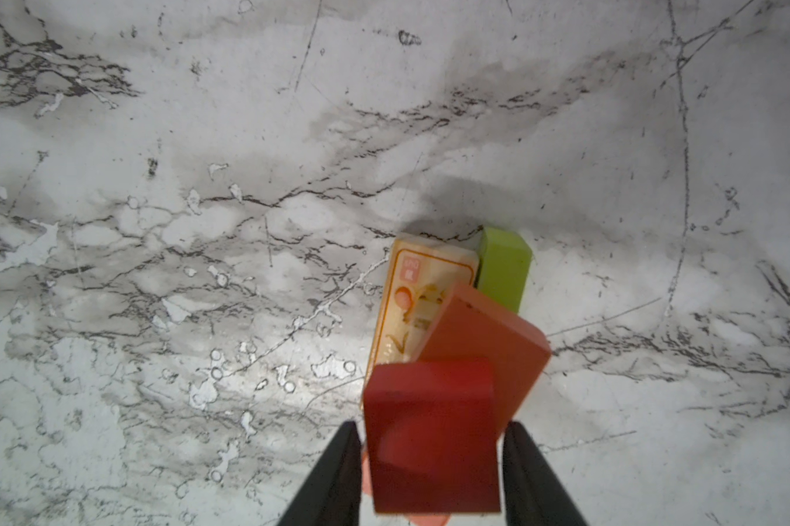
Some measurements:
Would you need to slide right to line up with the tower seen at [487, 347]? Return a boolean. true
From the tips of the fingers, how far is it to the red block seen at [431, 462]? 0.007 meters
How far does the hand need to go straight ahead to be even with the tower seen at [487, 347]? 0.015 meters
